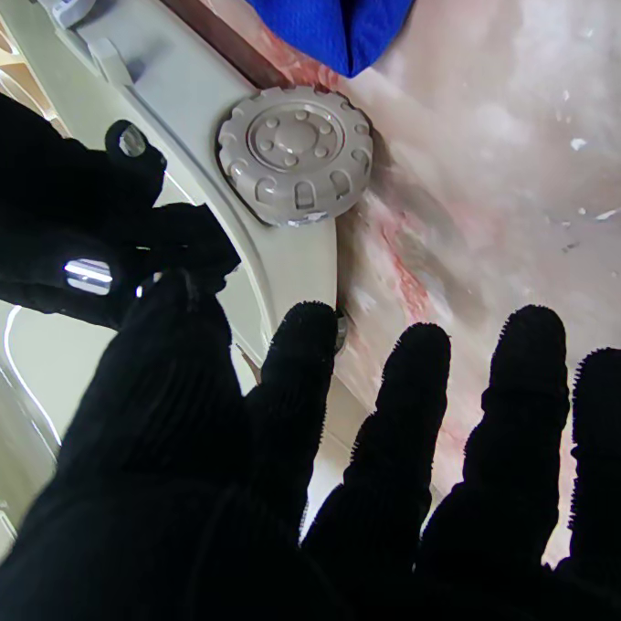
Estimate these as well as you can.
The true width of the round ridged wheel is 5.5 centimeters.
